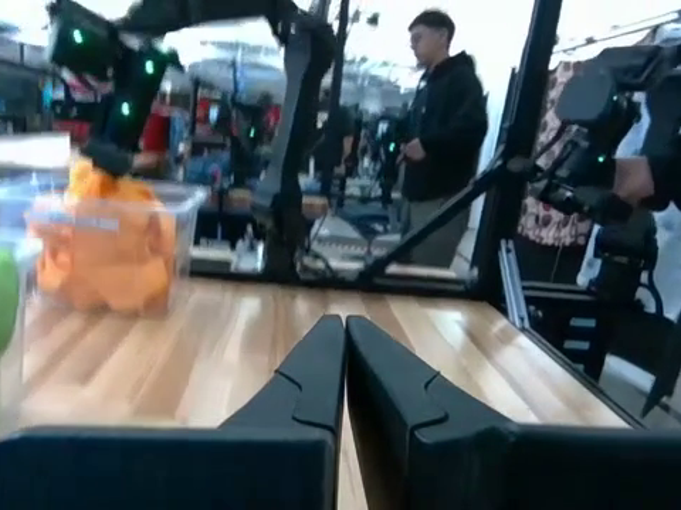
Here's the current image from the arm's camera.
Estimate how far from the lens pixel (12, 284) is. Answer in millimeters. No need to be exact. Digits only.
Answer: 276
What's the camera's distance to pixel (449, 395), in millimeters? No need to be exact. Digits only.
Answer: 68
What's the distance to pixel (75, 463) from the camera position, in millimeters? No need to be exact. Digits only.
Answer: 33
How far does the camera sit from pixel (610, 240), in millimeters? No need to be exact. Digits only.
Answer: 816
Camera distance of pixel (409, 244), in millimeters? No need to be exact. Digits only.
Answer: 769
